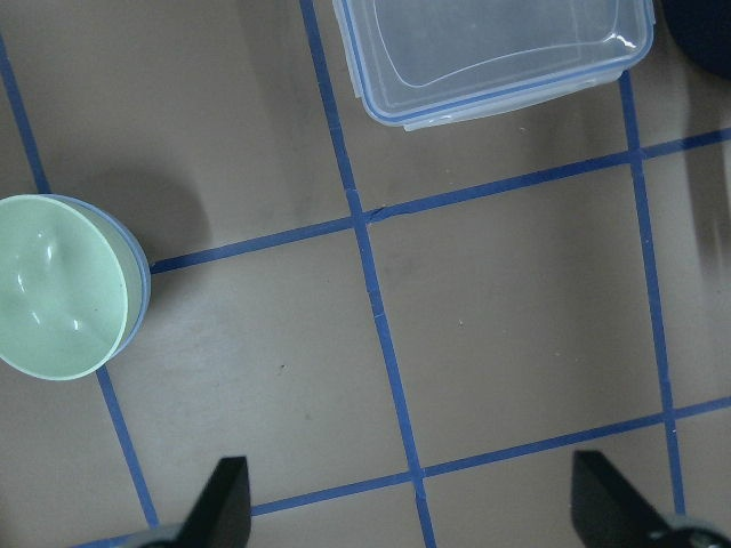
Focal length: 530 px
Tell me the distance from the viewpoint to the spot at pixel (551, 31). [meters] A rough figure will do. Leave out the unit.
0.42

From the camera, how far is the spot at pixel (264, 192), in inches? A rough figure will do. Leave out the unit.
17

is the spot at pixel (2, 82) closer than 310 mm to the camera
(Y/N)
N

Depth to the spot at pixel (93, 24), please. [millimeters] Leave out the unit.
415

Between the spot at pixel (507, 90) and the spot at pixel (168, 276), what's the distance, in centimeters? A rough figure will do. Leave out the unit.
31

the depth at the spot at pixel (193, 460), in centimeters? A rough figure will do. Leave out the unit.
48

